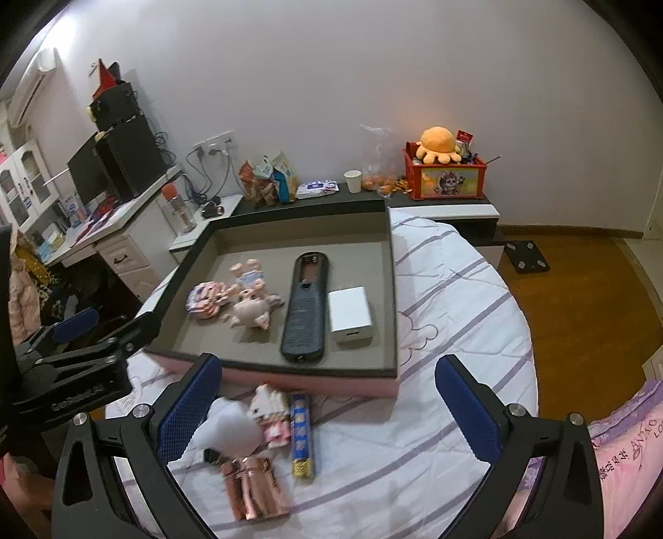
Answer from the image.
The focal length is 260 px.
- If I'm looking through this camera, how far away is the spot at [206, 322]? A rough figure will do.
- 306 millimetres
- How much farther from the viewer is the spot at [393, 72] than the spot at [438, 328]? A rough figure will do.
- 515 millimetres
- Would the spot at [358, 379] be more than 300 millimetres from the camera in this shot?
- no
- Camera-to-spot at [437, 417] range? A rough figure will do.
- 182 millimetres
- I'm wondering how far the spot at [438, 328] is from the spot at [393, 72]. A rough figure will do.
- 1060 millimetres
- Camera-to-spot at [338, 484] range? A rough figure will do.
- 161 millimetres
